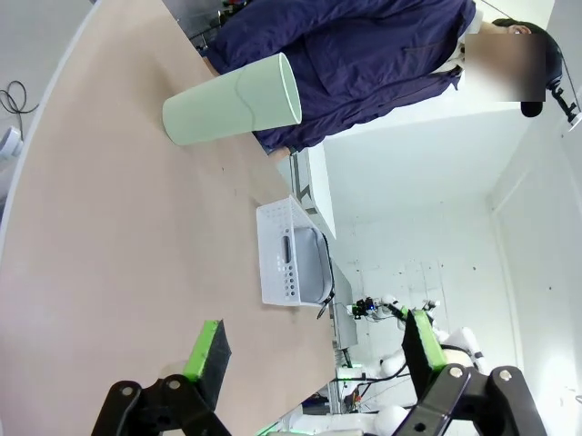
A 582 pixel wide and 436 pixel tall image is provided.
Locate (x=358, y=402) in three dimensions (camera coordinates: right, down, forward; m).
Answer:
(0.531, 1.411, 2.283)

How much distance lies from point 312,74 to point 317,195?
37.01 inches

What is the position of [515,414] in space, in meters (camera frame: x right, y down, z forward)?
(0.062, 0.053, 0.064)

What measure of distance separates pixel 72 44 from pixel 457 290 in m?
3.606

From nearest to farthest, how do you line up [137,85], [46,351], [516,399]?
[516,399]
[46,351]
[137,85]

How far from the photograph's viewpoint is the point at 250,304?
0.549 meters

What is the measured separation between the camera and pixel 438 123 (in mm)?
2533

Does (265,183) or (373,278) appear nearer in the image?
(265,183)

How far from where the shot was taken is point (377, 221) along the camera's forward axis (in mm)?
3742

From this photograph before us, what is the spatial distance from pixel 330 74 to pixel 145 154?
19.66 inches

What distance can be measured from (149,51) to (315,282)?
0.594m

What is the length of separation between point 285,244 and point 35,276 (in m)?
0.463

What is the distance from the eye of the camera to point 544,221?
2308mm

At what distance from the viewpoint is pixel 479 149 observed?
2.749m

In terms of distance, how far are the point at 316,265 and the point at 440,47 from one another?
1.972 feet

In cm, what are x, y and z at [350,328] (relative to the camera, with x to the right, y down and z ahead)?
(45.2, 80.1, 238.8)

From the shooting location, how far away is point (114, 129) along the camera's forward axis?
0.287m

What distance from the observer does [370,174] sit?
125.85 inches

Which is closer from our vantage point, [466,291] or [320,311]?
[320,311]

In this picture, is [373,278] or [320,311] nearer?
[320,311]

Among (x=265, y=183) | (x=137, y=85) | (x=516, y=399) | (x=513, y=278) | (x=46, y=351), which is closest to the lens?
(x=516, y=399)

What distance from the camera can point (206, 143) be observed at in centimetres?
48.7

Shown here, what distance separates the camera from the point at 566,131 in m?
1.859
